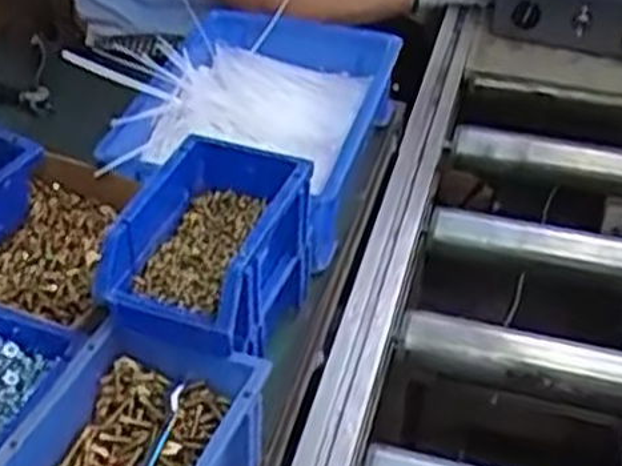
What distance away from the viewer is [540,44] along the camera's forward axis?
115.3cm

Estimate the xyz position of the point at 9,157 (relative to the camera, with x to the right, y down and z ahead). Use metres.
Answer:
(-0.236, -0.059, 0.756)

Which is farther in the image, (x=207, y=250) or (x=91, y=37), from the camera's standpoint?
(x=91, y=37)

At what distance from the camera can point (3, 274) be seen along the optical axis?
0.747m

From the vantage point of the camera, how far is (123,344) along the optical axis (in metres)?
0.661

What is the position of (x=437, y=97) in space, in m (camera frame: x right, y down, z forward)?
(0.144, -0.154, 1.127)

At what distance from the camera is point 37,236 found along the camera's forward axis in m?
0.779

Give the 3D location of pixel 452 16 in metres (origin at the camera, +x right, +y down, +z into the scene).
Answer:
(0.173, -0.267, 1.217)

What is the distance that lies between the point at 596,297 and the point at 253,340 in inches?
15.79

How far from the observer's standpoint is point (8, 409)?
2.127 ft

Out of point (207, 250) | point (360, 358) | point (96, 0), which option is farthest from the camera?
point (96, 0)

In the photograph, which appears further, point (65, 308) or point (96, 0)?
point (96, 0)

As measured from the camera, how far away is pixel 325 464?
707mm

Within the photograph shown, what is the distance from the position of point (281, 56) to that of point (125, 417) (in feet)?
1.634

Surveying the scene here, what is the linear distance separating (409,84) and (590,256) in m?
0.451

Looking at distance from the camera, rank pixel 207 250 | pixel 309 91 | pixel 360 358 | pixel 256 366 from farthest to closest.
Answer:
pixel 309 91 → pixel 360 358 → pixel 207 250 → pixel 256 366

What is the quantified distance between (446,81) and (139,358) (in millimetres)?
628

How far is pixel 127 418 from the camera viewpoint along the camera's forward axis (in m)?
0.649

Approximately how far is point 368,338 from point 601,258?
254mm

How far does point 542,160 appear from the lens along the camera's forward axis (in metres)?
1.031

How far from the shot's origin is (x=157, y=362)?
0.657 metres

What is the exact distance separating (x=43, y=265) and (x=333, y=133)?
0.286 metres

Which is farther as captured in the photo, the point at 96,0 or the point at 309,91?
the point at 96,0
